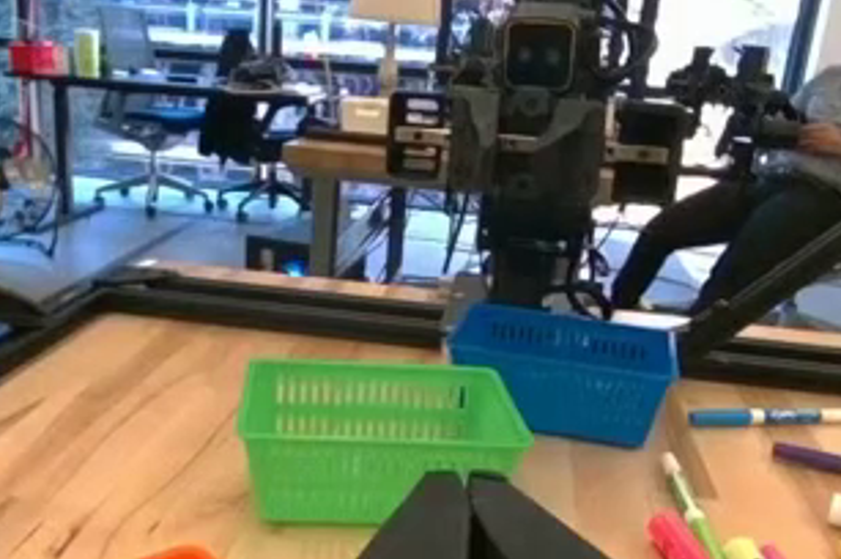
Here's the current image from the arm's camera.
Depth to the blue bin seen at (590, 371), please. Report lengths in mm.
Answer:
575 mm.
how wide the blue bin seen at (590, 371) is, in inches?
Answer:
5.4 in.
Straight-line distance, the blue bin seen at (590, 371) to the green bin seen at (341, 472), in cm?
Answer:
20.2 cm.
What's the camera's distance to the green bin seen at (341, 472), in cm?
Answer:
45.6 cm.
